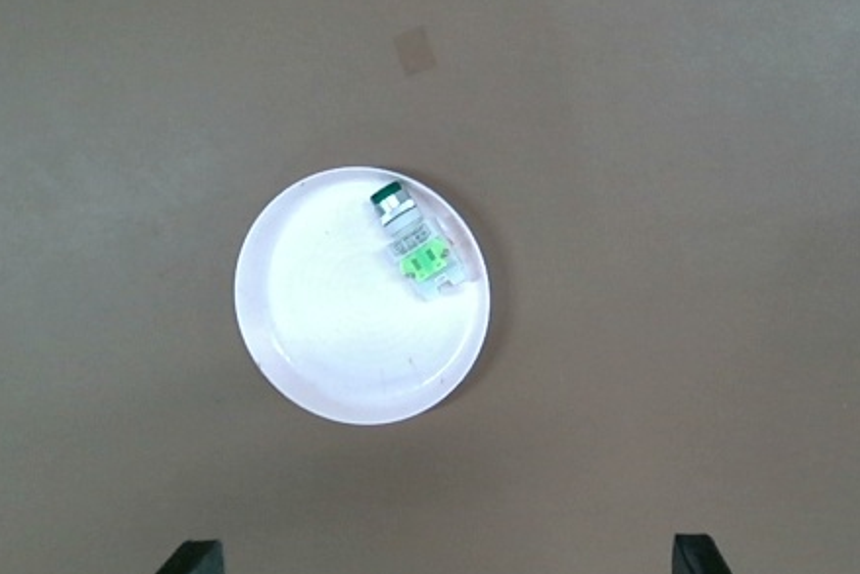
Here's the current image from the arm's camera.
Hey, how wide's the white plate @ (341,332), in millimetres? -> 184 mm
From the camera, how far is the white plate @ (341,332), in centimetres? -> 56.0 cm
